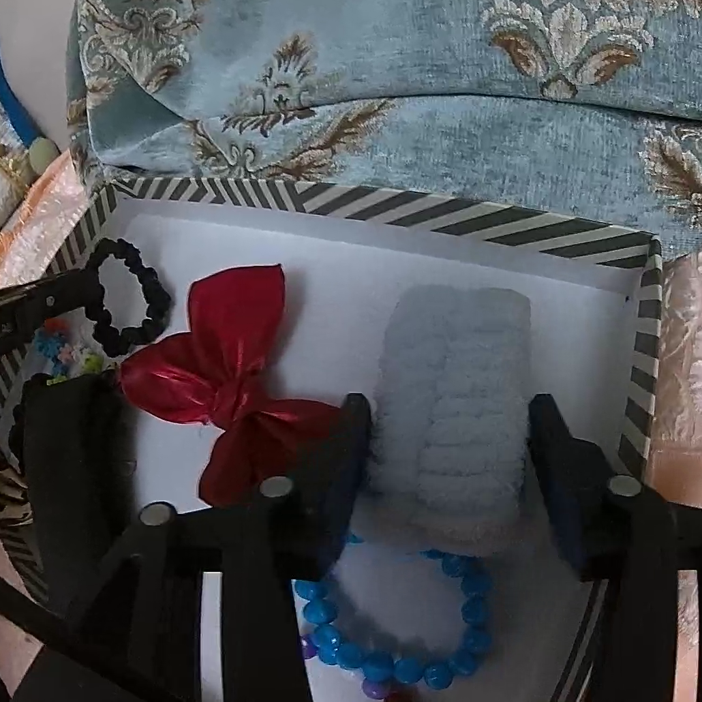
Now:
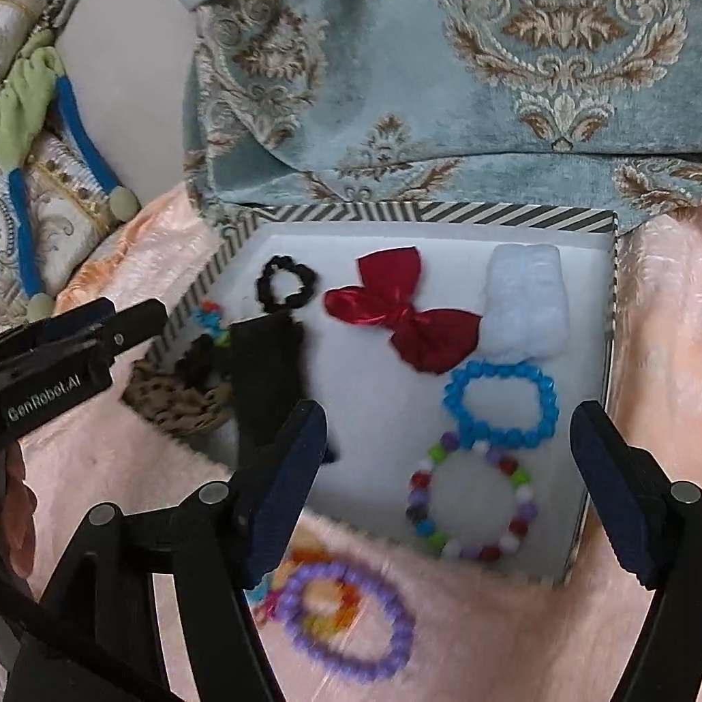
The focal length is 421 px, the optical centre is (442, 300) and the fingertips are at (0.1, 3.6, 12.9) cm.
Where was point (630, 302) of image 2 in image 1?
[662, 431]
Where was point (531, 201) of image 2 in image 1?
[495, 186]
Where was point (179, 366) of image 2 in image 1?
[14, 415]
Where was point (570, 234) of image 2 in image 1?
[559, 261]
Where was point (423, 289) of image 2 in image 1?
[290, 341]
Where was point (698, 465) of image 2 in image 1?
out of view
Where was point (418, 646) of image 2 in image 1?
out of view
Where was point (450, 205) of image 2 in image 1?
[348, 189]
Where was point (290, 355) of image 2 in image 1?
[97, 447]
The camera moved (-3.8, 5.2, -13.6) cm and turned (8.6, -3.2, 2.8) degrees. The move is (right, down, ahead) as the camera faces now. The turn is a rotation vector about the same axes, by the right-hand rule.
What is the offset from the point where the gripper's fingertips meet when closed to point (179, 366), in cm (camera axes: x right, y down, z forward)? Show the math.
Match in image 1: (14, 415)
Lens distortion: too large to triangulate
Depth by eye ≈ 28.7 cm
Right of the camera ≈ -21.0 cm
Down from the camera ≈ 5.3 cm
Offset = (right, down, depth) − fingertips = (-21.0, 5.3, 28.7) − (0.1, 3.6, 12.9) = (-21.1, 1.7, 15.8) cm
Would closing now pinch that exact spot? no
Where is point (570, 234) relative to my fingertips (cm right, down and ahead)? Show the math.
Match in image 1: (559, 261)
Lens distortion: small
Corrected for the turn = (559, 261) rotated by (-8.6, 3.2, -2.8) degrees = (584, 318)
Parallax in y = 318 − 234 = 84 px
Pixels from centre = 318 − 300 = 18 px
Depth = (focal length × move down − pixels from centre × move ahead) / parallax = (421 × 5.2 − 18 × (-13.6)) / 84 = (2189.2 − (-244.8)) / 84 = 2434 / 84 = 29.0 cm
Right of the camera ≈ 9.2 cm
Down from the camera ≈ -4.7 cm
Offset = (right, down, depth) − fingertips = (9.2, -4.7, 29.0) − (0.1, 3.6, 12.9) = (9.1, -8.3, 16.1) cm
Would closing now pinch that exact spot? no
